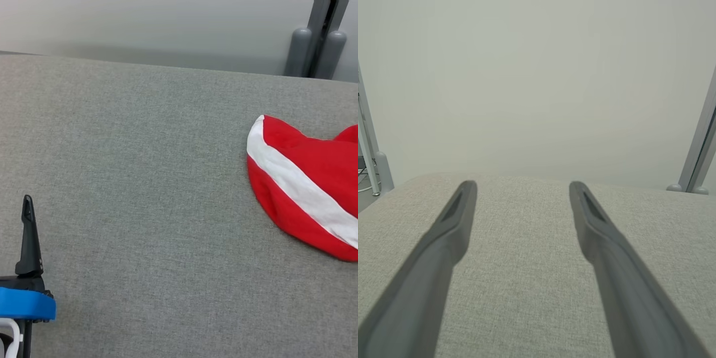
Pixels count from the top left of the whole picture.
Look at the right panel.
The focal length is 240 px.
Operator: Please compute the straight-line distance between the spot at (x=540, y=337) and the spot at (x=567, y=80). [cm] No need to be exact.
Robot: Around 58cm.
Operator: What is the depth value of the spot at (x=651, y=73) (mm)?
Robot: I'd estimate 589mm.
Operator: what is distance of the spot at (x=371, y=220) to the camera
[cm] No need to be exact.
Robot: Depth: 34cm.
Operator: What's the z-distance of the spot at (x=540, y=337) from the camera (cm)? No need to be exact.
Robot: Around 20cm.
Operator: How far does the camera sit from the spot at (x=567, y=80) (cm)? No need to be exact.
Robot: Roughly 63cm from the viewpoint.
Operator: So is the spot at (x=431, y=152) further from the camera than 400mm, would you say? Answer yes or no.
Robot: yes
